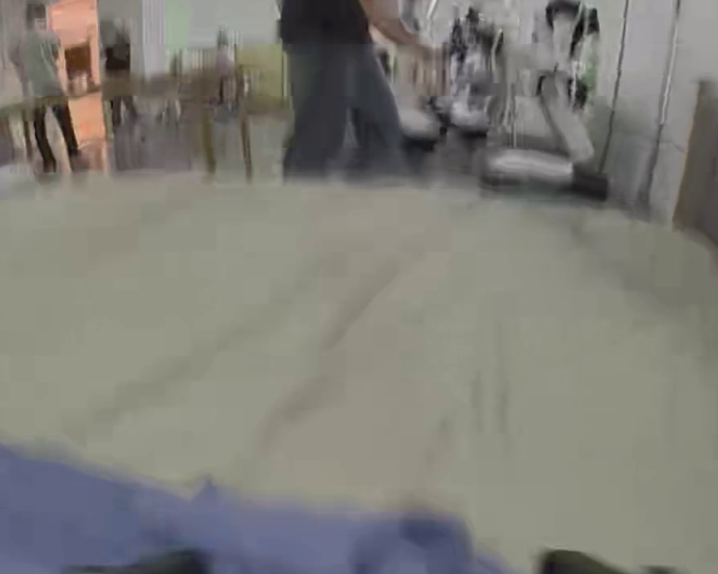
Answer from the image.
[request] I want to know how far the spot at pixel <706, 132> is from the camera. Give it in cm.
[reply] 81.9
[request] does the spot at pixel <23, 484> sit further than 60 centimeters away from the lens
[reply] No.
[request] How far do you reckon the spot at pixel <105, 182> is from the spot at pixel <706, 132>, in cm?
[reply] 150.8
[request] please estimate depth for the spot at pixel <105, 182>
Give it in cm.
[reply] 115.3
[request] What is the true 3D distance from the spot at pixel <427, 123> to the spot at pixel <259, 376>, in cm?
[reply] 371.1
[request] Say whether the spot at pixel <84, 412> is located less than 50 centimeters from the camera that shot this.
[reply] Yes.
[request] Estimate how far from the lens the spot at pixel <427, 123> is. Give it in cm.
[reply] 374.2
[request] Where along the depth axis is the spot at pixel <556, 166>, counting from the camera, in cm?
[reply] 232.5
